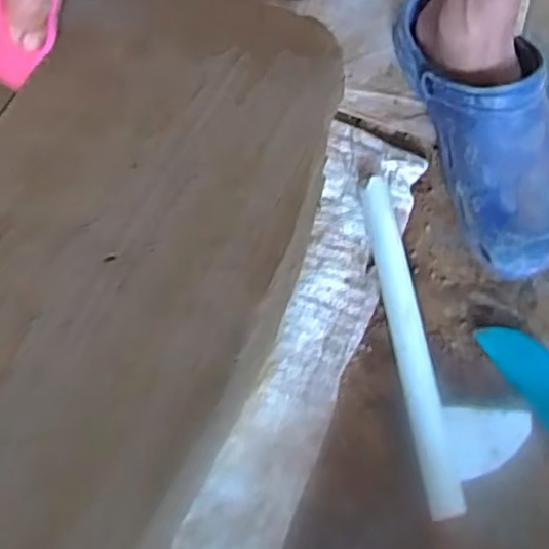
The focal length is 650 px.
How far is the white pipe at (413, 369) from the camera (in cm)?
52.3
